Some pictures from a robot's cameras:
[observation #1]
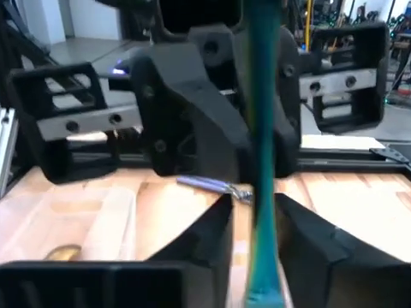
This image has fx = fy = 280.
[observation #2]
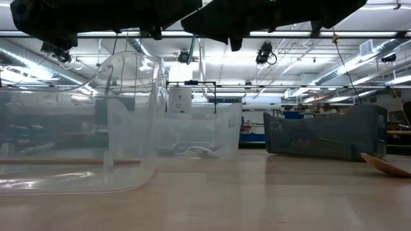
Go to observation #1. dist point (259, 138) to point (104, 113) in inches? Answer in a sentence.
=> My estimate is 3.5 in.
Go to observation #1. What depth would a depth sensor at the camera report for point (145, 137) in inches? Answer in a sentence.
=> The depth is 5.3 in.
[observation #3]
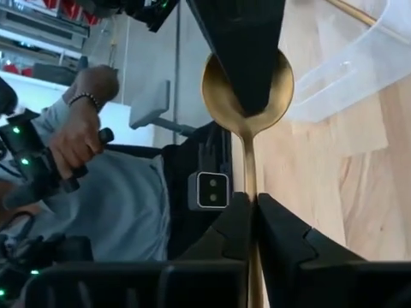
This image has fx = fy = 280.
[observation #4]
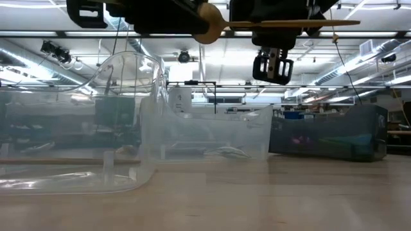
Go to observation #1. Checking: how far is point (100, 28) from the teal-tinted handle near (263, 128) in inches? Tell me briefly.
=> roughly 220.1 in
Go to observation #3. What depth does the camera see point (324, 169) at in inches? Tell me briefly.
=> Close to 9.9 in.
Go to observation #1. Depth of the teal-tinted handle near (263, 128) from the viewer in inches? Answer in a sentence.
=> The depth is 3.6 in.
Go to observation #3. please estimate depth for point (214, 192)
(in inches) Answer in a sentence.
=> That's 13.6 in.
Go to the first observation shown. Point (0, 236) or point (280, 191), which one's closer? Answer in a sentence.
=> It's point (0, 236).
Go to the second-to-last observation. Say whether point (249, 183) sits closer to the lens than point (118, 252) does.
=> Yes.
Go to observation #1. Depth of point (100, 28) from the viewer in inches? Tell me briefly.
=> Roughly 194.1 in from the viewpoint.
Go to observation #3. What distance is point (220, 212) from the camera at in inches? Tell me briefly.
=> Roughly 15.5 in.
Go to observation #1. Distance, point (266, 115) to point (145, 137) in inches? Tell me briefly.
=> Close to 2.6 in.
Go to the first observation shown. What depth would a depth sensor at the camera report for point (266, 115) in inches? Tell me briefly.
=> 3.6 in, roughly.
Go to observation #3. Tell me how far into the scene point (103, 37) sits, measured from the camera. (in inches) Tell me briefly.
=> 146.0 in or so.
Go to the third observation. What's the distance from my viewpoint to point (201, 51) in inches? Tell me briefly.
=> About 74.7 in from the camera.
